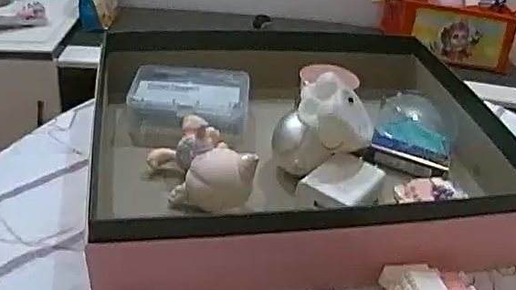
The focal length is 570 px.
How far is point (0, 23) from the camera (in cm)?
124.1
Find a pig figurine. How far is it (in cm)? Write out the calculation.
Location: (217, 181)
Endpoints: (187, 173), (252, 188)
Size in the image = sqrt((252 - 187)^2 + (188 - 173)^2) = 67 px
Actual size ≈ 3.9 cm
Depth = focal length * actual size / size in the image = 570 * 3.9 / 67 = 33.2 cm
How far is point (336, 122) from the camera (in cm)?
33.7
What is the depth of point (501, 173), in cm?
35.7
